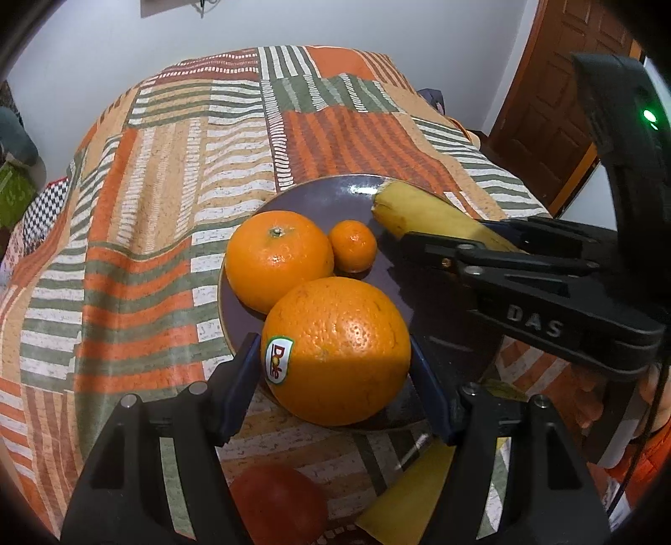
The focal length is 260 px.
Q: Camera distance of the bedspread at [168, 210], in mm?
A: 204
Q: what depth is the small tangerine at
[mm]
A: 156
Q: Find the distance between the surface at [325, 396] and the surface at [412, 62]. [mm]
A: 1620
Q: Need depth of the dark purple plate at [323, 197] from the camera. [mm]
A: 203
